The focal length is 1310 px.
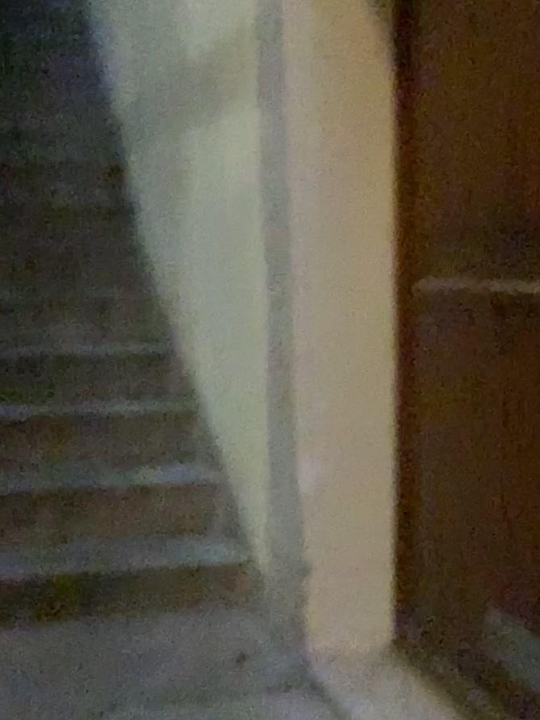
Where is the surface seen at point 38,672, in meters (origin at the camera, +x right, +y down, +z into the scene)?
(-0.52, 0.71, 2.99)

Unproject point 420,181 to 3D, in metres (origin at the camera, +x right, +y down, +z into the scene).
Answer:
(0.36, -0.43, 3.09)

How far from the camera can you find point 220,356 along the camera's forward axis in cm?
388

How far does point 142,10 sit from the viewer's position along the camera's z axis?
16.4 feet

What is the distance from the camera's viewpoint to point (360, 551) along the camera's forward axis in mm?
3101

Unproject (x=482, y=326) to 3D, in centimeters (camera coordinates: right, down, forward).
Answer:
(44, -7, 270)

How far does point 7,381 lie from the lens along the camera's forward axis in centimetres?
432

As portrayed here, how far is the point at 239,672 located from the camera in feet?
9.78

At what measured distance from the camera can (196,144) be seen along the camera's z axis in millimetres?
4073

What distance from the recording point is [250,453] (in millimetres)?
3650

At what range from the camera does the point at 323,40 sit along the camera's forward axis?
2.97 metres

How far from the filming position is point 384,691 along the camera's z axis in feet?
9.31
